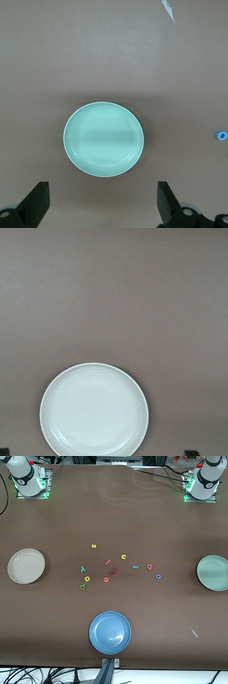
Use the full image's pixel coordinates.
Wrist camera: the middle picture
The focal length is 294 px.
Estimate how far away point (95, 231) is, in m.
0.53
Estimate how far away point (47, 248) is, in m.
0.53
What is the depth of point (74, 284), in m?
0.54
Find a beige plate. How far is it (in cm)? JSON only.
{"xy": [94, 415], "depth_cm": 55.0}
